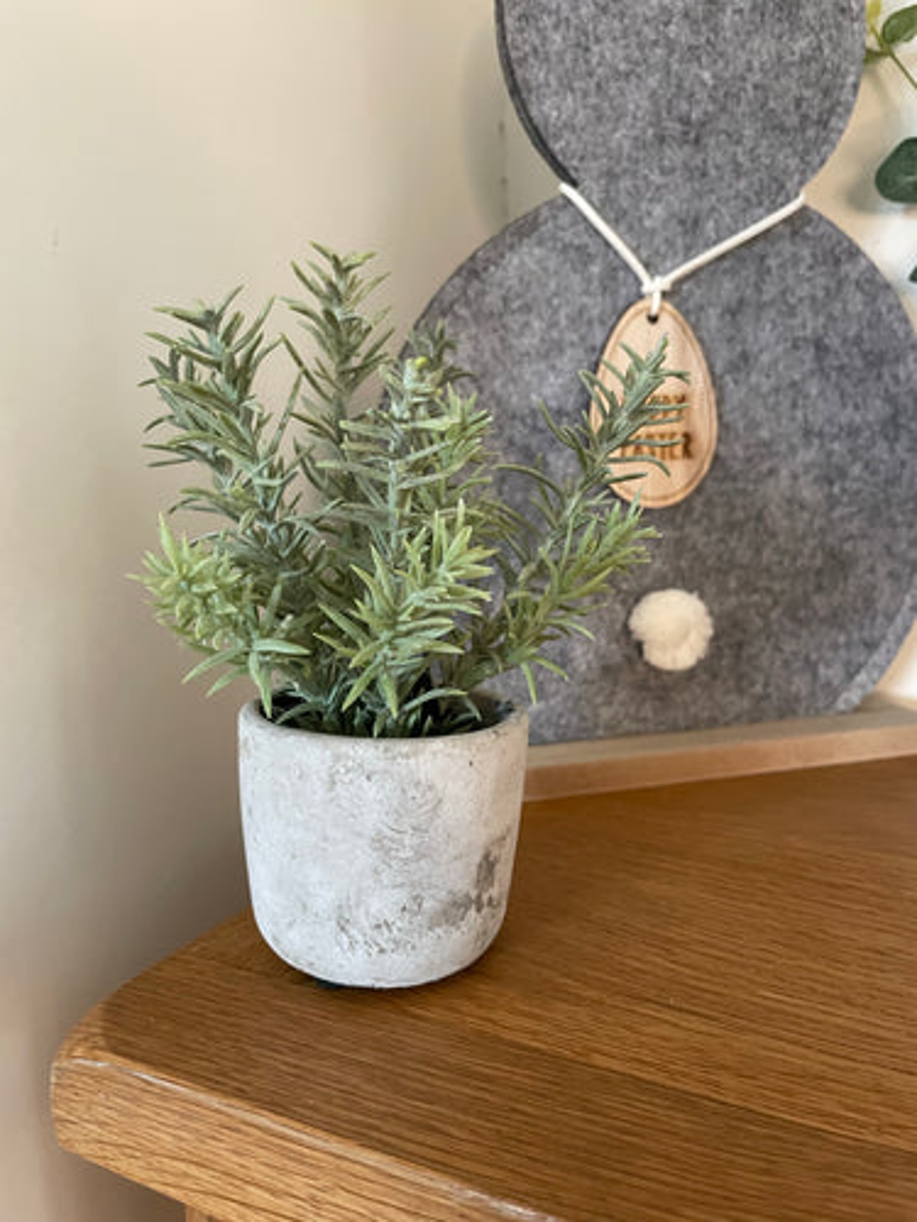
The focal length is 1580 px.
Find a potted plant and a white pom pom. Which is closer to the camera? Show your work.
Potted plant: pixel (377, 614), depth: about 46.6 cm
White pom pom: pixel (671, 629), depth: about 64.8 cm
Comparison: 46.6 < 64.8
Closer: potted plant
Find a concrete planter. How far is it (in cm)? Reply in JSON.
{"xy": [380, 846], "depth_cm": 48.4}
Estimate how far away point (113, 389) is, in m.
0.56
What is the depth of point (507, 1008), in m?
0.50
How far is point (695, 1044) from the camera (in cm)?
48.4
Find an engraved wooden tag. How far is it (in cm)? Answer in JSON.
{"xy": [673, 392], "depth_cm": 65.1}
